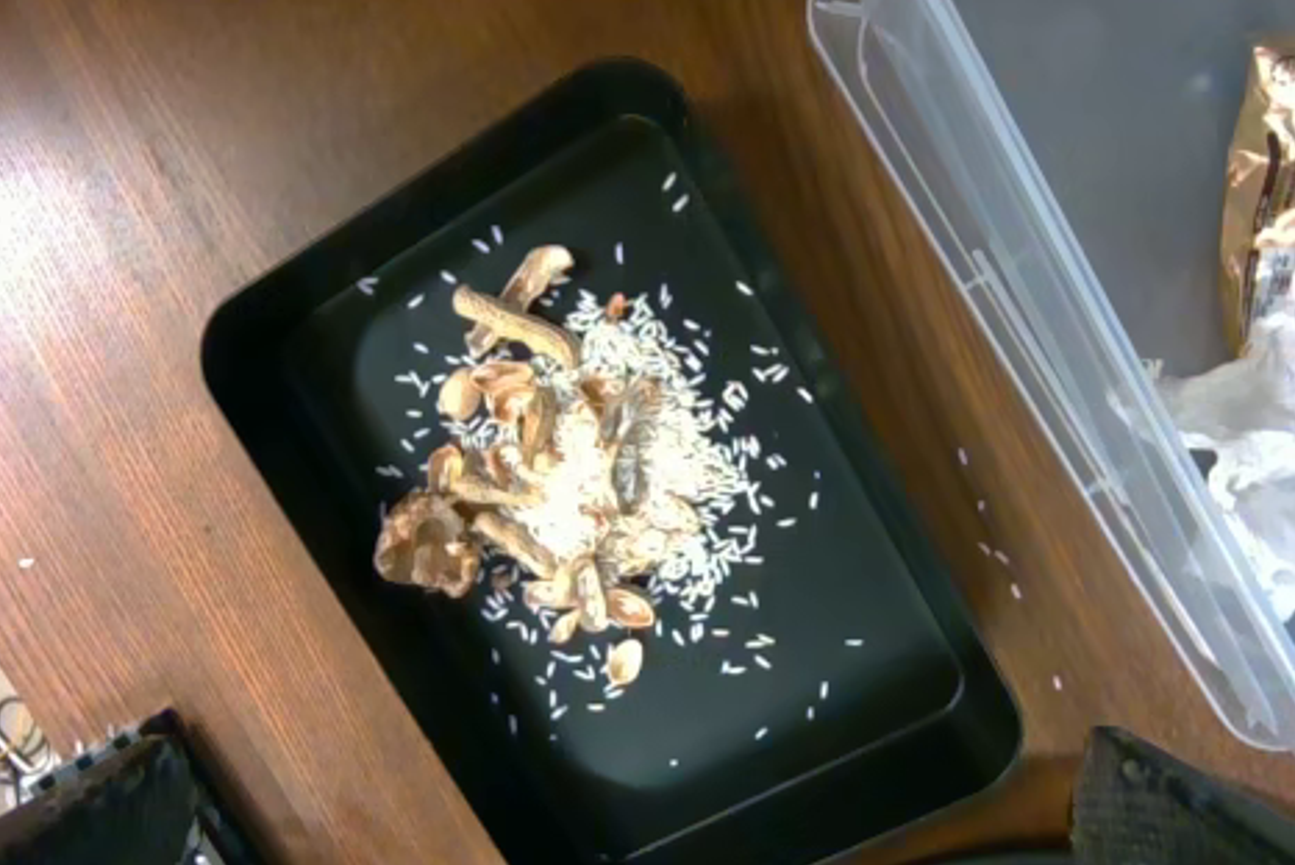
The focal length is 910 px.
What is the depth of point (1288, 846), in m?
0.067
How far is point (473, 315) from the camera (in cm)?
32.5
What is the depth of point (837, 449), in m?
0.328
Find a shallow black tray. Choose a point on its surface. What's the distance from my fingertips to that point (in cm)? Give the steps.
Where the fingertips would meet: at (632, 780), depth ≈ 9.5 cm
Shallow black tray: at (654, 805), depth ≈ 36.3 cm
Ahead = object depth - fingertip depth = 36.3 - 9.5 = 26.8 cm
Right of the fingertips ≈ 0.6 cm
Down from the fingertips ≈ 10.5 cm
Distance = √(ahead² + right² + down²) = √(26.8² + 0.6² + 10.5²) = 28.8 cm
